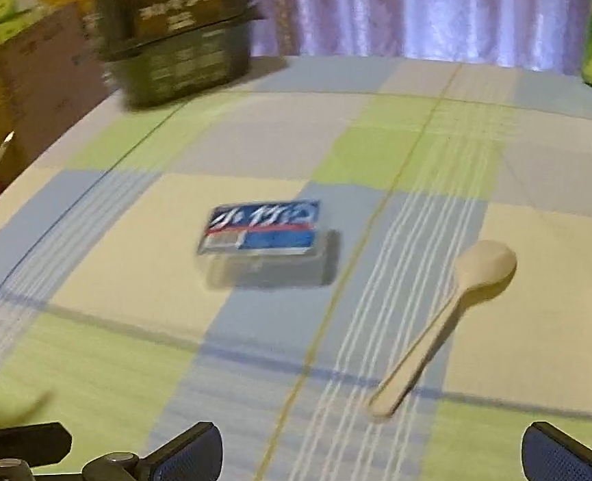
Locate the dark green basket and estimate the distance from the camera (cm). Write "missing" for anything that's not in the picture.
(177,35), 54.0 cm
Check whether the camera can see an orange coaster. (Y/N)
N
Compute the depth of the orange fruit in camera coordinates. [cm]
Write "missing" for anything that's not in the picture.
missing
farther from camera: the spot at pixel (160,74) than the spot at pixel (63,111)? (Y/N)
N
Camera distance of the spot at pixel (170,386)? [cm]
28.5 cm
